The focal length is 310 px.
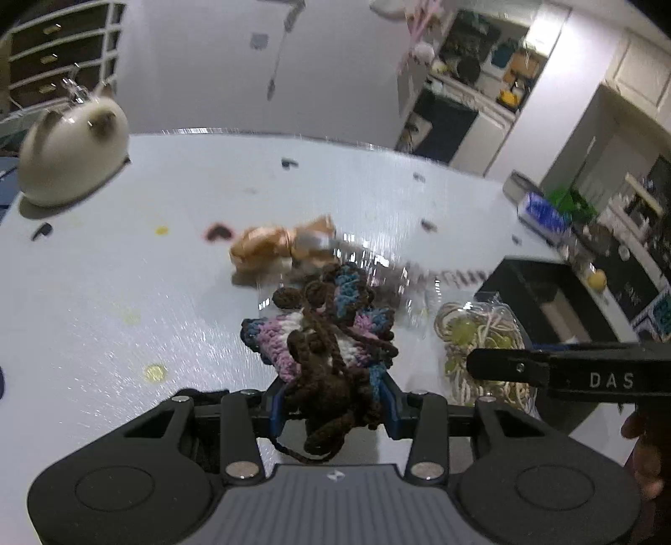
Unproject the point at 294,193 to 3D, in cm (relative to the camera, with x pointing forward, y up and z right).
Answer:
(38.4, 14.6, -5.1)

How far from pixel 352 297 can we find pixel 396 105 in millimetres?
1248

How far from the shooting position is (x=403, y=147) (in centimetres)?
129.6

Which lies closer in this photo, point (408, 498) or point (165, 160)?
point (408, 498)

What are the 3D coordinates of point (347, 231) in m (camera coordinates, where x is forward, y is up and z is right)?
(0.364, 0.089, 0.016)

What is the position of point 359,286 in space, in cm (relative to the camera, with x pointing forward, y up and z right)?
(14.6, 0.9, 1.2)

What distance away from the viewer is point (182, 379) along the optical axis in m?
0.199

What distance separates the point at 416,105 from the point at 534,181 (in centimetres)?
100.8

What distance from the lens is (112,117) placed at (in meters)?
0.260

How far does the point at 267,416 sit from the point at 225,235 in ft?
0.814

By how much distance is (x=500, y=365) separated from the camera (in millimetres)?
136

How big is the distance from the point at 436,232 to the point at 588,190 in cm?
218.5

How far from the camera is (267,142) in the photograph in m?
0.464

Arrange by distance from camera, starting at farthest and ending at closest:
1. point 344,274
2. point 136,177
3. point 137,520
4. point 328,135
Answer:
point 328,135 > point 136,177 > point 344,274 > point 137,520

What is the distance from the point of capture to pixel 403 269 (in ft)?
1.118

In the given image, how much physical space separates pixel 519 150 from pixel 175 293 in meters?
2.207

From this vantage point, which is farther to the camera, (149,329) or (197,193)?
(197,193)

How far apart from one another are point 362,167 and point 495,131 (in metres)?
1.983

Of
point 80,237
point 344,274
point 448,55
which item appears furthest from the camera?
point 448,55

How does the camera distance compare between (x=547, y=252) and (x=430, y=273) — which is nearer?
(x=430, y=273)

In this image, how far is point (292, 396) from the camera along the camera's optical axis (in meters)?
0.120

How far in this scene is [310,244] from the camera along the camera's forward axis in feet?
0.779

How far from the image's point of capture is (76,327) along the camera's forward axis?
7.39 inches
